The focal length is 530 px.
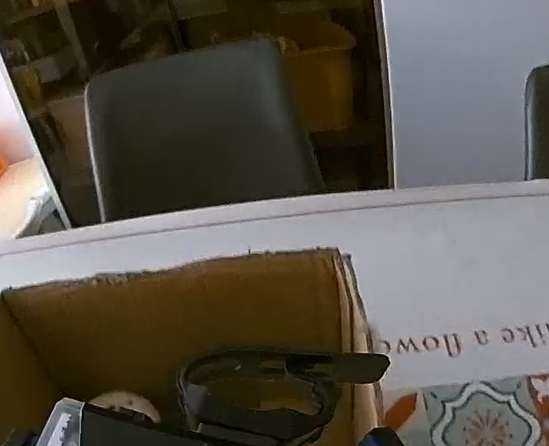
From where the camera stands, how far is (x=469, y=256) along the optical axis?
52.0 centimetres

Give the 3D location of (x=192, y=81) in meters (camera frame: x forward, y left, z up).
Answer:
(0.907, 0.139, 0.255)

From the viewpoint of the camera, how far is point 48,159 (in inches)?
49.11

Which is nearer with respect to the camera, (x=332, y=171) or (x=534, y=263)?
(x=534, y=263)

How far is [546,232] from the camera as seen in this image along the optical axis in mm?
537

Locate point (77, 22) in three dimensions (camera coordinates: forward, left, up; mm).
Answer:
(1093, 435, 478)

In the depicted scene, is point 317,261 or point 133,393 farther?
point 133,393

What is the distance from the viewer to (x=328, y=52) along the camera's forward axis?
3.803 feet

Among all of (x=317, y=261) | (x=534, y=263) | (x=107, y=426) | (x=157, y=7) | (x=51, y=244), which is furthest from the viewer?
(x=157, y=7)

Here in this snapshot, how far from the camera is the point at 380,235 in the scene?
0.569 meters

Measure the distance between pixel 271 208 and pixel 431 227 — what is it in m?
0.194

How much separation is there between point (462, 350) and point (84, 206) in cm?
115.8

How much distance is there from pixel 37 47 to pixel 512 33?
1045 mm

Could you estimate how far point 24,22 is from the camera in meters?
1.071

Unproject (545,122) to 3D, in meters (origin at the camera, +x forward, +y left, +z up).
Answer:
(0.608, -0.351, 0.138)

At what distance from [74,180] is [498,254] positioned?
3.644 ft

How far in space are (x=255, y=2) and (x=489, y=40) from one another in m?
0.503

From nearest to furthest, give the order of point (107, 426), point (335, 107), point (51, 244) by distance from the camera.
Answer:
point (107, 426), point (51, 244), point (335, 107)

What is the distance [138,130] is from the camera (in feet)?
3.016

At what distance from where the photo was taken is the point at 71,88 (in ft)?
3.889

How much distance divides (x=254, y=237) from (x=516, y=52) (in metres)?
0.729

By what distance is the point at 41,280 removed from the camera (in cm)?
59.1
